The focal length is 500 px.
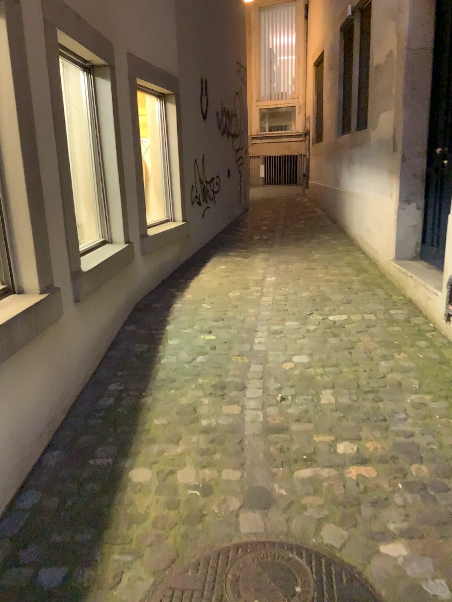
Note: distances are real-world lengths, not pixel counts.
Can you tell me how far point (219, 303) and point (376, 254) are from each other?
65.5 inches

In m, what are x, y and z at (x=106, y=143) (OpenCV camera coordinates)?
(-0.82, -1.05, 3.46)

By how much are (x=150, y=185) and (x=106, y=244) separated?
1164 millimetres

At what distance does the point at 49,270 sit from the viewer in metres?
2.28

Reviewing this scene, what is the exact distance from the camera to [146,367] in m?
2.84

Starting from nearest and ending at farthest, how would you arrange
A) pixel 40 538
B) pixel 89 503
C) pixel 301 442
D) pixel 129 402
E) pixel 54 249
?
pixel 40 538
pixel 89 503
pixel 301 442
pixel 54 249
pixel 129 402

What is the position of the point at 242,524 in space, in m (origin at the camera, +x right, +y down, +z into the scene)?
(0.06, 0.79, 1.72)

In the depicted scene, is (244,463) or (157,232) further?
(157,232)

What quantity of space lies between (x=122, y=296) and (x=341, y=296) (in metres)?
1.64

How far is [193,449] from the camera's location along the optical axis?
6.96 feet

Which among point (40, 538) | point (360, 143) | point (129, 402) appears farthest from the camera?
point (360, 143)

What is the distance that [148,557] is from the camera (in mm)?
1607

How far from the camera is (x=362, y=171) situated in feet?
15.9

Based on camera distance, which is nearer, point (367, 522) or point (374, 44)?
point (367, 522)

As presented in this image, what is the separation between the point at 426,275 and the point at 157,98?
2762mm

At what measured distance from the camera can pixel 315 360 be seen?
9.31 feet

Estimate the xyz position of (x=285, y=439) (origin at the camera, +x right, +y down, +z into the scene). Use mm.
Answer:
(258, 628, 2160)

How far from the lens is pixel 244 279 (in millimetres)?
4344

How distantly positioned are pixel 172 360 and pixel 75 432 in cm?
79

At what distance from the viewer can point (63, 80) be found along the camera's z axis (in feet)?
9.72

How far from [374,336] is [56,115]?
85.3 inches

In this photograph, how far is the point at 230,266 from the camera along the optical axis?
15.8 ft

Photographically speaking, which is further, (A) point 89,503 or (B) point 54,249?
(B) point 54,249
